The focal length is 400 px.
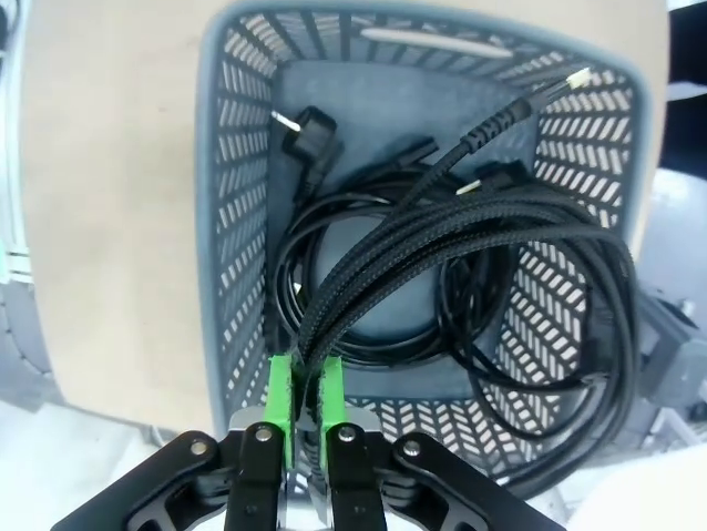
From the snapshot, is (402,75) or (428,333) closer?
(402,75)

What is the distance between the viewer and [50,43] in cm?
24.5

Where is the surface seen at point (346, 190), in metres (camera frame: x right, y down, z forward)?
(-0.005, -0.053, 0.283)

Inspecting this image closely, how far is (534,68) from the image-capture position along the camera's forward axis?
0.204m

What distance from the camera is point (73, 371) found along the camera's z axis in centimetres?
35.6

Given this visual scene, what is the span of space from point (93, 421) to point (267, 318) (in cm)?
160.1

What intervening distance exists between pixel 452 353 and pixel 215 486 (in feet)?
0.842

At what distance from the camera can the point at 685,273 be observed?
1.248 meters

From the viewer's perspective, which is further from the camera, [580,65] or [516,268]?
[516,268]

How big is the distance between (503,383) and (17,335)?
197.0 cm

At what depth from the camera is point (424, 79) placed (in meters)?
0.268

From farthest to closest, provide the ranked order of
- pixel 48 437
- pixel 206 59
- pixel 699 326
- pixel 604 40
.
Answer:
pixel 699 326, pixel 48 437, pixel 604 40, pixel 206 59

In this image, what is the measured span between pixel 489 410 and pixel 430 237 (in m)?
0.244

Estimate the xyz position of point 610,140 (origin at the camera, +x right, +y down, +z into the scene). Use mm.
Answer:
(147, -73, 192)

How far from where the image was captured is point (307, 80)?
267 mm

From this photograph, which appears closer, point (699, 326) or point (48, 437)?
point (48, 437)

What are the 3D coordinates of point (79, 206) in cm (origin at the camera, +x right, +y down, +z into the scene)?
(-24.2, -5.3, 29.7)

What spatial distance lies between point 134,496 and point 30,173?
0.360m

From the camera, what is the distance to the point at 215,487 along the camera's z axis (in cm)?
8.7

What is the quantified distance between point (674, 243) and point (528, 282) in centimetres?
143.6

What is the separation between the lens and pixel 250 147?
23.3 centimetres

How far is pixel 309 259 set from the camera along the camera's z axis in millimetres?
303

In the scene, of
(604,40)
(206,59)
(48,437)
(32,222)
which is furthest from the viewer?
(48,437)
